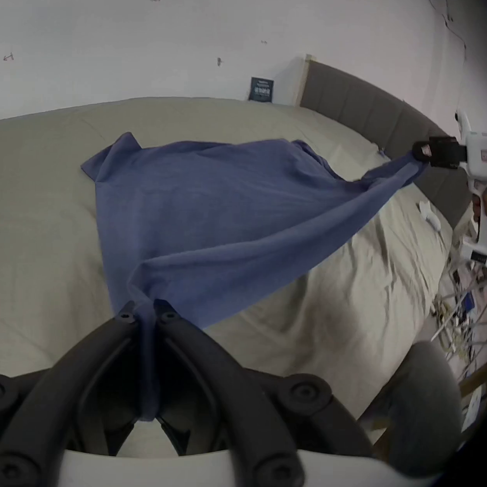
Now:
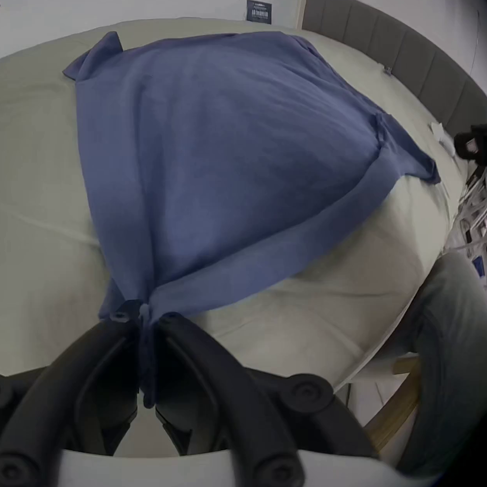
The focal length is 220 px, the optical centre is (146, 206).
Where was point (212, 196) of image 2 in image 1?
hidden
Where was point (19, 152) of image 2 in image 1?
[57, 306]
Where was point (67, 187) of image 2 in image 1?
hidden
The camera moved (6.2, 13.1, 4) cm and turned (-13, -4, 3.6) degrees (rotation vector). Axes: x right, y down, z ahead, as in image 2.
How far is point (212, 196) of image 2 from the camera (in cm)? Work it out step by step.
Match in image 1: hidden, so can't triangulate
Estimated depth ≈ 15.9 cm
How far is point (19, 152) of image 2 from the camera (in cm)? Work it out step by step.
Match in image 1: (57, 306)
Lens distortion: too large to triangulate
Estimated depth ≈ 21.9 cm
